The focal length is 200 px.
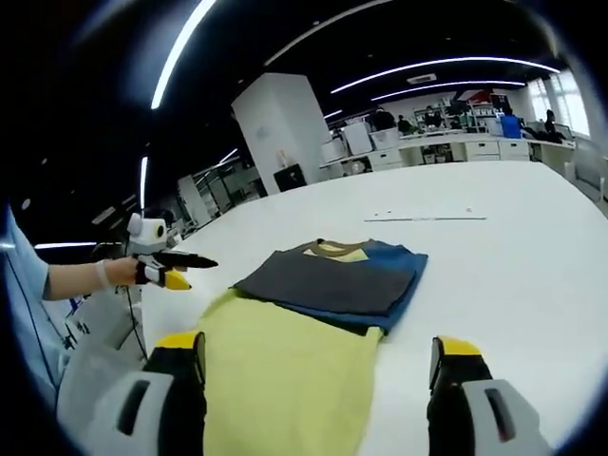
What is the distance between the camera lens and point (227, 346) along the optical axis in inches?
9.69

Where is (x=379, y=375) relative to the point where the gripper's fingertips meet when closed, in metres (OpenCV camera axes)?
(0.050, 0.070, 0.025)

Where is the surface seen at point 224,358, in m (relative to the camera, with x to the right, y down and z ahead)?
(-0.125, 0.161, 0.226)

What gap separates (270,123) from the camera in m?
2.514

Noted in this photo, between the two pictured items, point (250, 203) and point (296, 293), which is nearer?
point (296, 293)

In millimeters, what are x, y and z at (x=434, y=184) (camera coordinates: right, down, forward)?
(383, -187, 539)

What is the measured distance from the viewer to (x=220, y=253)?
0.669 metres

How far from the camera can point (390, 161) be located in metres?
1.973

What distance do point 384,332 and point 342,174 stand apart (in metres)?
2.946

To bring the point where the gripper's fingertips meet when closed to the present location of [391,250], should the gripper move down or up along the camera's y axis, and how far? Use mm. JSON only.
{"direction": "up", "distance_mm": 44}

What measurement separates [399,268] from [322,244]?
185mm

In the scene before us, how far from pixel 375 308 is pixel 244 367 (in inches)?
6.97

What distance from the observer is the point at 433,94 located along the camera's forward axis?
3938mm

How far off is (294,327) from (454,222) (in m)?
0.346

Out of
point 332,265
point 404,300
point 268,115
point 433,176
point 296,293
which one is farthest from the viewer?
point 268,115

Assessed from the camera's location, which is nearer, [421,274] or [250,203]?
[421,274]

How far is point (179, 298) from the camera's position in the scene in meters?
0.454

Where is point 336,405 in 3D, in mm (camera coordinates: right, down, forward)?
(20, 145, 135)

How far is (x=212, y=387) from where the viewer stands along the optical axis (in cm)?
18.3

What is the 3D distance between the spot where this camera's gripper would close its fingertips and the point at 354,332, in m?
0.097

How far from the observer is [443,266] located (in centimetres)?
24.4

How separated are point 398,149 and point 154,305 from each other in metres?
2.329

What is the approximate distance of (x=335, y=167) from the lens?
279.9 cm

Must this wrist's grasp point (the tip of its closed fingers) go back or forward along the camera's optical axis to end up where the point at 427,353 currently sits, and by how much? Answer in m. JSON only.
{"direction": "forward", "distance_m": 0.023}

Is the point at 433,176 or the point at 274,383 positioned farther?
the point at 433,176

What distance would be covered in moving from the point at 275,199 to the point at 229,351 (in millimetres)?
1134

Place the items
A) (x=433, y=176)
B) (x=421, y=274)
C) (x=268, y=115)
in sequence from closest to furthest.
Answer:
(x=421, y=274), (x=433, y=176), (x=268, y=115)
